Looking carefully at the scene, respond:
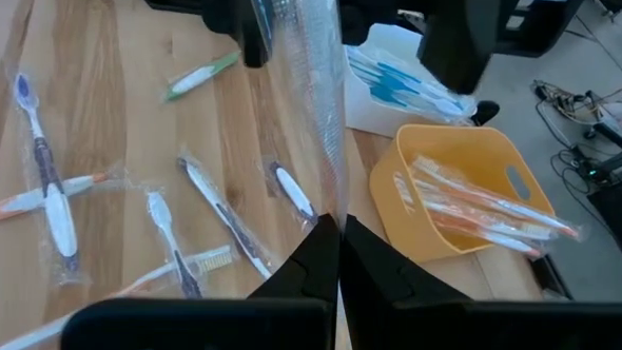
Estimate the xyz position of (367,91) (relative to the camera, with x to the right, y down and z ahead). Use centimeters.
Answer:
(6.4, -9.6, 39.2)

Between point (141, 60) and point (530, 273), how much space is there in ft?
1.792

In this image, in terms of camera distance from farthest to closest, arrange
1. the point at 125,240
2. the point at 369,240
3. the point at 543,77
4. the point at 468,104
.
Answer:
the point at 543,77 → the point at 468,104 → the point at 125,240 → the point at 369,240

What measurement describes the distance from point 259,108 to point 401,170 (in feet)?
0.581

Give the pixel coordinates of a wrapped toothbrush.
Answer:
(305, 105)

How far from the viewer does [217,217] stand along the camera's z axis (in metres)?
0.314

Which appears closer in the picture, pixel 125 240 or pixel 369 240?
pixel 369 240

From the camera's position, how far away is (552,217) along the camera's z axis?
369mm

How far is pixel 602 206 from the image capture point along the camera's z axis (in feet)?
7.536

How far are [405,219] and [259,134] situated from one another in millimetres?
180

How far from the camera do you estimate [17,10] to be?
1.091 ft

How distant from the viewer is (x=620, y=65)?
388.5 cm

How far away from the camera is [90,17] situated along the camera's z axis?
36.4 centimetres

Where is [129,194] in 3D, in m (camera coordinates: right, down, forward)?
(-0.156, 0.017, 0.291)

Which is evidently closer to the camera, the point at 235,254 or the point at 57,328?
the point at 57,328

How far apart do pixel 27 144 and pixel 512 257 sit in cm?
54.9

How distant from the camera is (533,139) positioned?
8.057 ft

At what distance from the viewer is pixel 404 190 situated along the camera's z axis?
347mm
